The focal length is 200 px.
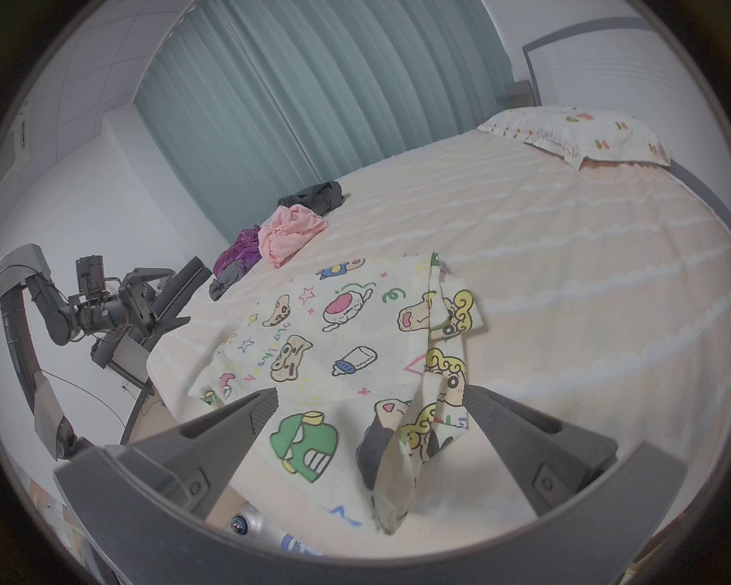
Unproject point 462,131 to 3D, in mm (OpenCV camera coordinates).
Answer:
(697, -1153, 1078)

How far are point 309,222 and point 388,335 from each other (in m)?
0.425

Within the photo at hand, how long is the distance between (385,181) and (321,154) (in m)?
1.115

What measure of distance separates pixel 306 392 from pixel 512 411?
0.144 m

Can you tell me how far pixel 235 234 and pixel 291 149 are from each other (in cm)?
134.5

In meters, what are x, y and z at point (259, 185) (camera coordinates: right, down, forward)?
(-1.018, -1.031, 1.615)

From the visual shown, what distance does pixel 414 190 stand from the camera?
1.443 ft

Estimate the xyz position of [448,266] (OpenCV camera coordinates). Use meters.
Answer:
(0.098, -0.031, 0.219)

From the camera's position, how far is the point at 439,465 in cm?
9.5

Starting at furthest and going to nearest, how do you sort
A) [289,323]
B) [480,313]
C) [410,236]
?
[410,236], [289,323], [480,313]

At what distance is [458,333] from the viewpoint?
0.146 m

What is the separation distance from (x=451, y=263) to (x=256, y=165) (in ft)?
6.569

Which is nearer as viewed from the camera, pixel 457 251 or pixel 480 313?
pixel 480 313

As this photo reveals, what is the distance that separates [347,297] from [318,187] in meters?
0.565

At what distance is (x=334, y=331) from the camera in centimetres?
18.6

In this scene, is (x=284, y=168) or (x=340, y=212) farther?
(x=284, y=168)

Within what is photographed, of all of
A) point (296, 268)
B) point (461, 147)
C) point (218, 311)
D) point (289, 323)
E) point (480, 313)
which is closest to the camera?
point (480, 313)

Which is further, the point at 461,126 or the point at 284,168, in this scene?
the point at 284,168

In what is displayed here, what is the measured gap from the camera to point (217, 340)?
35.2 centimetres

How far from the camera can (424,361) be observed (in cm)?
13.3

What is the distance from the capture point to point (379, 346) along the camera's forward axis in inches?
6.25

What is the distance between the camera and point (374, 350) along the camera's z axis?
157mm

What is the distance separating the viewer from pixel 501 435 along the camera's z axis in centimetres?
5.4
